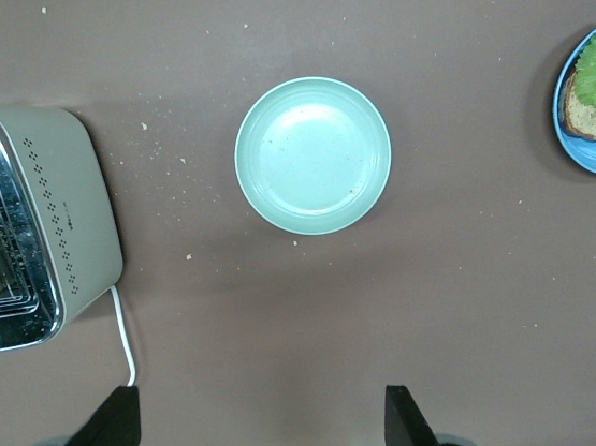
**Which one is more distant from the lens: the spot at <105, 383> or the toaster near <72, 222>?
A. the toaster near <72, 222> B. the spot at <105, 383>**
B. the spot at <105, 383>

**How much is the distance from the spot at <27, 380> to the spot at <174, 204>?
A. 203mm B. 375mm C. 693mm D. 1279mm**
B. 375mm

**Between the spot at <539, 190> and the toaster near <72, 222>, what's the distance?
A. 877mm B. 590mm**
B. 590mm

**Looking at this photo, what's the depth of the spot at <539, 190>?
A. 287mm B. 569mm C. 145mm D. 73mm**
B. 569mm

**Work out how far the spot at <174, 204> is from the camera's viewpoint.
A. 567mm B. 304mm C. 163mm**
A. 567mm

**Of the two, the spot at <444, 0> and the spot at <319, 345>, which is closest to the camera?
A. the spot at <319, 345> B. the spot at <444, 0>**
B. the spot at <444, 0>

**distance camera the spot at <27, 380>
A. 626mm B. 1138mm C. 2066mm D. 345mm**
A. 626mm

